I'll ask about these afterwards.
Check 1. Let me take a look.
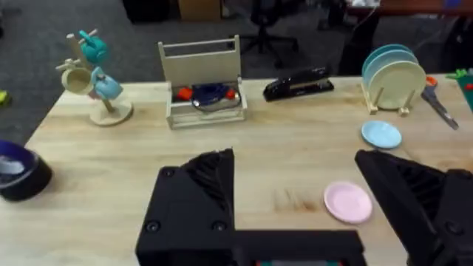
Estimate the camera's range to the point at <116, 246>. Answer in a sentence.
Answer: The point at <116, 246> is at a depth of 0.442 m.
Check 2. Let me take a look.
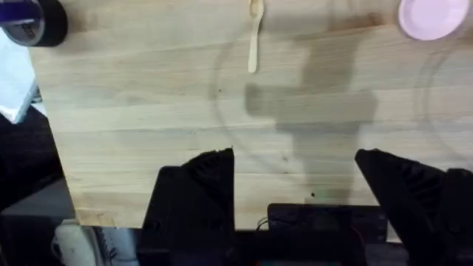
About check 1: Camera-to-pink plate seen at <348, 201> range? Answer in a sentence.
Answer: The distance between the lens and the pink plate seen at <348, 201> is 0.476 m.
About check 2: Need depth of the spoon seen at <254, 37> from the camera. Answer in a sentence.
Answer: From the lens, the spoon seen at <254, 37> is about 0.418 m away.
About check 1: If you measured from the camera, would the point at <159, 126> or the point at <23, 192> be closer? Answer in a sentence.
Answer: Looking at the point at <159, 126> and the point at <23, 192>, the camera sits closer to the point at <23, 192>.
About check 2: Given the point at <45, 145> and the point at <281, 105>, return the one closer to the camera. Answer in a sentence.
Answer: Of the point at <45, 145> and the point at <281, 105>, the camera is closer to the point at <281, 105>.
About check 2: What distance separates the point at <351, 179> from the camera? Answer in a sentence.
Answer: Along the camera's viewing axis, the point at <351, 179> is 0.448 m out.
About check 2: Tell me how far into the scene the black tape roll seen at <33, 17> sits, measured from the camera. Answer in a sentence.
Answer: The camera is separated from the black tape roll seen at <33, 17> by 0.433 m.
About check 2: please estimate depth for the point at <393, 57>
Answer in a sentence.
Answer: Along the camera's viewing axis, the point at <393, 57> is 0.385 m out.
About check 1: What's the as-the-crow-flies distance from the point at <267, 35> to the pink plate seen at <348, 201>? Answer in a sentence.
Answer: From the point at <267, 35> to the pink plate seen at <348, 201> it is 2.305 m.
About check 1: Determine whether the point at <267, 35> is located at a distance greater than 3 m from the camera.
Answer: Nope
